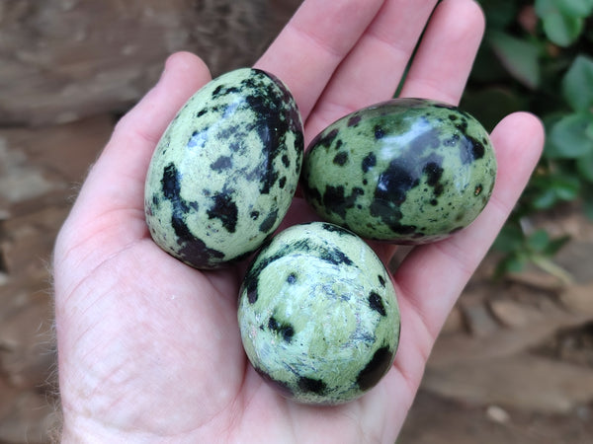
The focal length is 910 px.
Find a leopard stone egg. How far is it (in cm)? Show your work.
Location: (225, 169)
Endpoints: (182, 259), (269, 74)
Size in pixels = sqrt((269 - 182)^2 + (259 - 74)^2) = 204 px
True size ≈ 5.2 cm
Distance from the camera = focal length * true size / size in pixels = 910 * 5.2 / 204 = 23.2 cm
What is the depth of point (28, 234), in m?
0.317
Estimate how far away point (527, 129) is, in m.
0.270
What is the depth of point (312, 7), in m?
0.279
